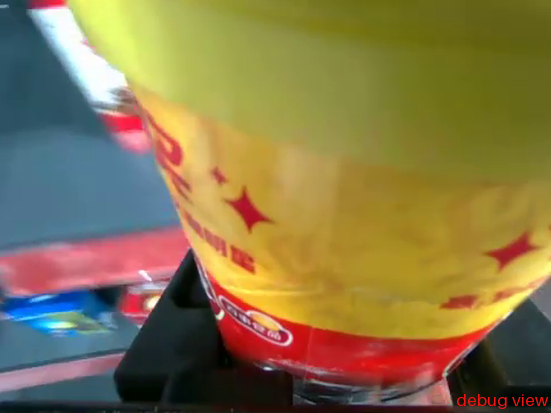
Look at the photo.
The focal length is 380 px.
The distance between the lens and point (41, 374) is 64.8 cm.
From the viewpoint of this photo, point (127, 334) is 65.7 cm away.
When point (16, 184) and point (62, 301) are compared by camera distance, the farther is point (62, 301).
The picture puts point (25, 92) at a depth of 43.3 cm.
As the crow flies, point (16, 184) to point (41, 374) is 44.0 cm.
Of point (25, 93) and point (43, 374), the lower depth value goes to point (25, 93).
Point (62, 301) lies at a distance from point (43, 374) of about 17.3 cm.
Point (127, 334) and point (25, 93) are 41.0 cm apart.
